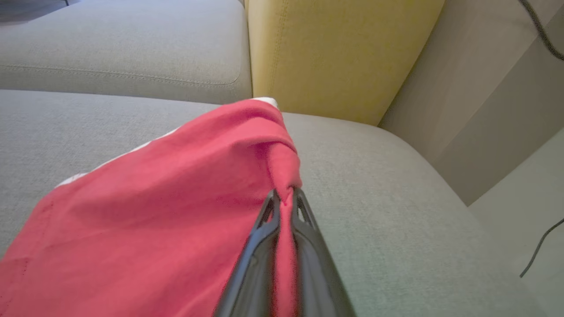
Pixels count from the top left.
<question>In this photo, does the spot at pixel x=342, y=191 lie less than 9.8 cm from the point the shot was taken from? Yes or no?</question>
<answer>no</answer>
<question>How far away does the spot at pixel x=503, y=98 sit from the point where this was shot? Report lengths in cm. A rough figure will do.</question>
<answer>33 cm</answer>
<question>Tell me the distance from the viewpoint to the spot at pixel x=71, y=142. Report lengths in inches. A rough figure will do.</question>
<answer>9 in</answer>
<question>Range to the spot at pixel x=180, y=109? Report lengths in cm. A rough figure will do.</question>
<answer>31 cm</answer>
